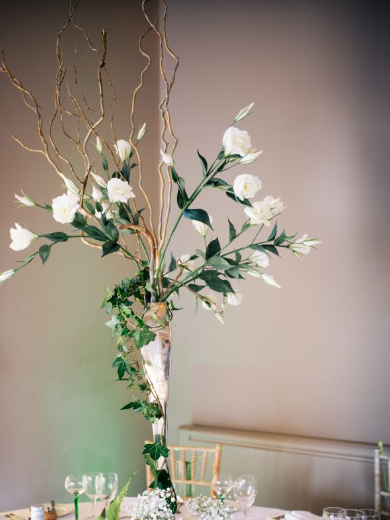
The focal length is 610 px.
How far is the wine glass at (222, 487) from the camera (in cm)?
208.2
